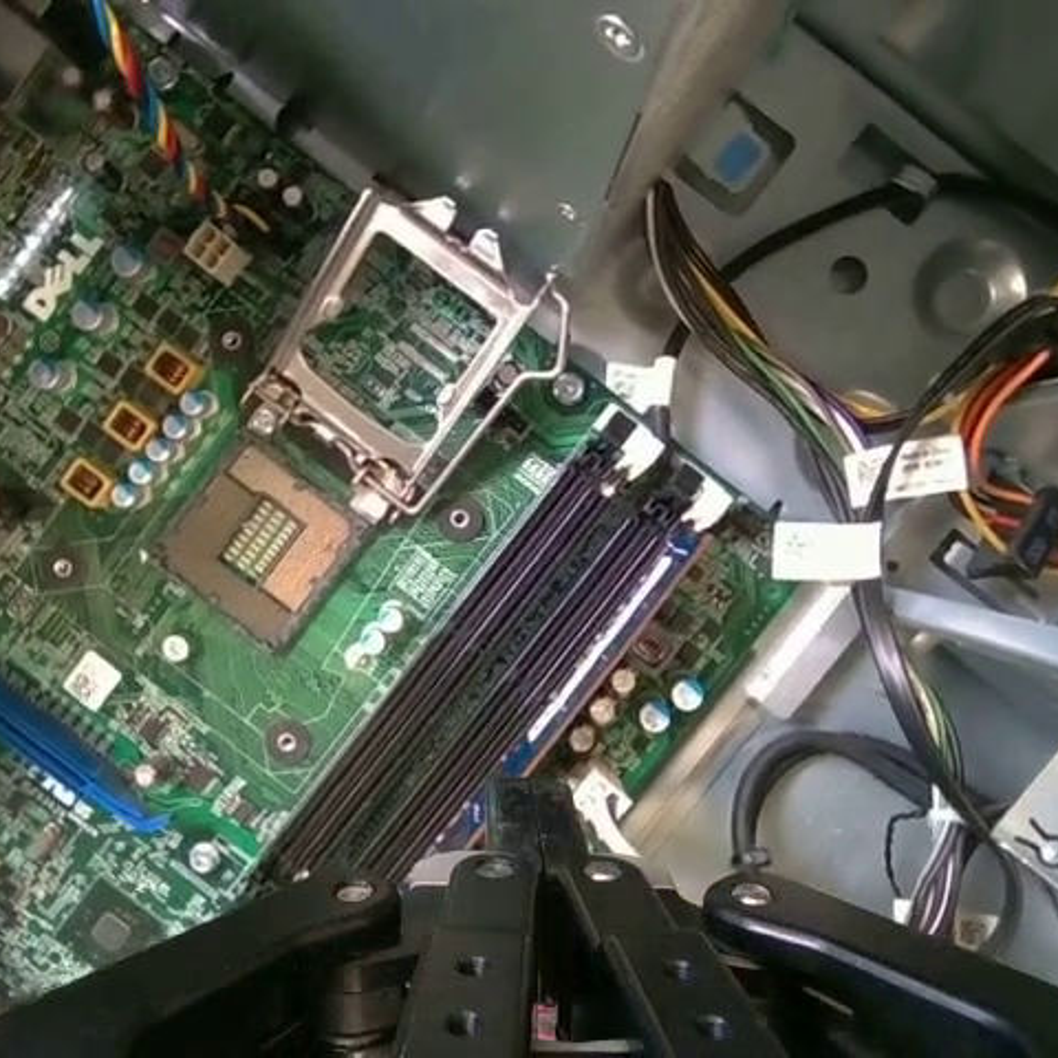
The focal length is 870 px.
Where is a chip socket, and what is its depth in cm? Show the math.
Location: (258, 545)
Opposite edges: (202, 498), (322, 591)
Size in the image = √((322 - 202)² + (591 - 498)²) = 152 px
Actual size ≈ 3.9 cm
Depth = focal length · actual size / size in the image = 870 · 3.9 / 152 = 22.3 cm
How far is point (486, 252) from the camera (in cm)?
19.7
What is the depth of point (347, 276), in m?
0.208
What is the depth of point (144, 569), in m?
0.230
